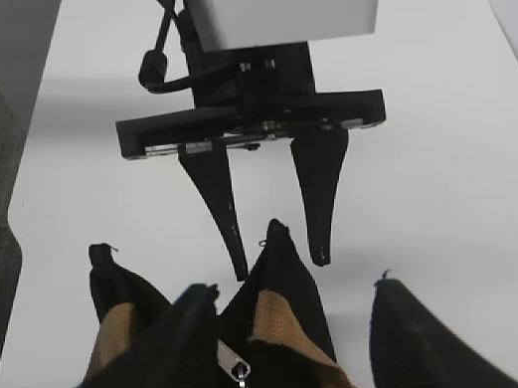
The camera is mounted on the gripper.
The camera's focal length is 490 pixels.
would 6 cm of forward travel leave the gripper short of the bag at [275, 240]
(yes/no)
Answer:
Yes
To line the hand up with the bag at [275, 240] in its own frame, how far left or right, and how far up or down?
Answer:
Left: 0.9 cm / down: 4.3 cm
